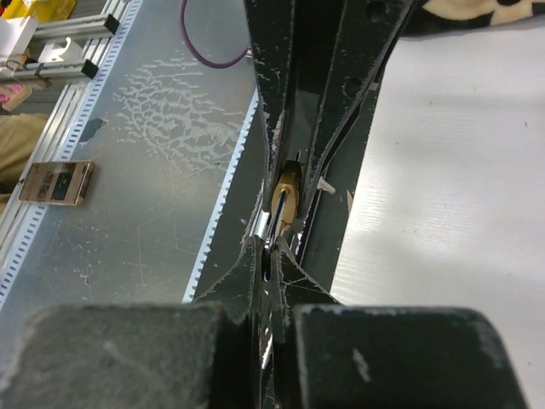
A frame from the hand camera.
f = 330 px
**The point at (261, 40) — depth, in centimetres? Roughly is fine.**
Looks like 13 centimetres.

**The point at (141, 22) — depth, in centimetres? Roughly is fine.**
Looks like 64 centimetres.

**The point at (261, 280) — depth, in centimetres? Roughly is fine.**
Looks like 10 centimetres.

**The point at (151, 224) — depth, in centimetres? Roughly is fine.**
Looks like 46 centimetres.

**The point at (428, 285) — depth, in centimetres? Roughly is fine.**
Looks like 31 centimetres.

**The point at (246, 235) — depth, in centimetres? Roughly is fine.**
Looks like 40 centimetres.

